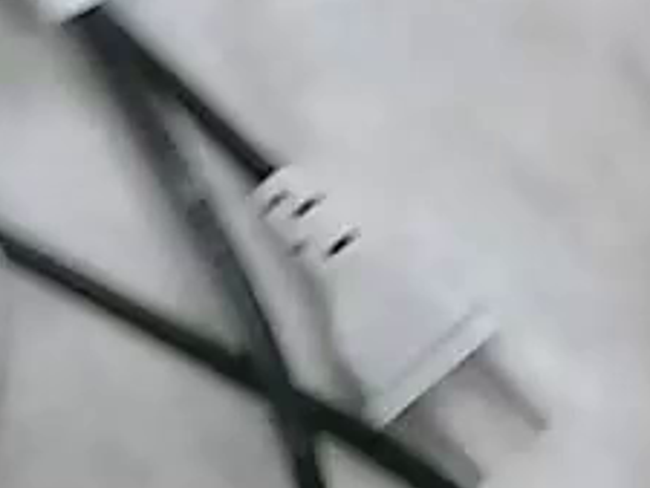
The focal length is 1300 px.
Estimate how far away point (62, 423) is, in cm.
20.3
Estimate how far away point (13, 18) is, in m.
0.192
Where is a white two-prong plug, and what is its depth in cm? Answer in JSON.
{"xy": [411, 336], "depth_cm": 18.4}
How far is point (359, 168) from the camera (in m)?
0.188
